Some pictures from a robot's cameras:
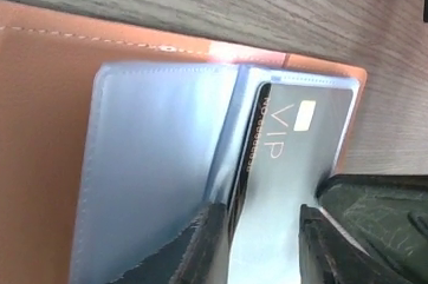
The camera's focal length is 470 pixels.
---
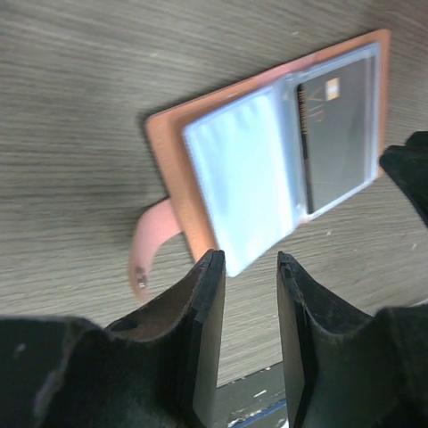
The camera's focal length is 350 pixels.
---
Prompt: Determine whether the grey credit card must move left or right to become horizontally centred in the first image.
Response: left

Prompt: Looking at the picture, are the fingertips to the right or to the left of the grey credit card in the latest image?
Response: left

